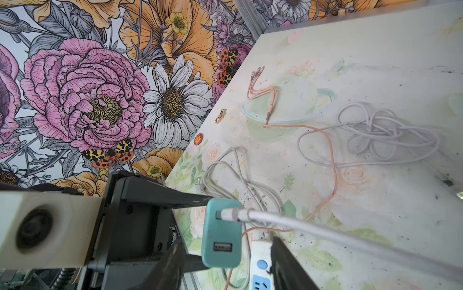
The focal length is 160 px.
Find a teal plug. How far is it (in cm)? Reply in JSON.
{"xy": [221, 249], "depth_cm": 10.5}
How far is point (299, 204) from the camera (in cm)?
31.0
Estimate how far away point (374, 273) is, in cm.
21.5
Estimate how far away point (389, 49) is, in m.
0.315
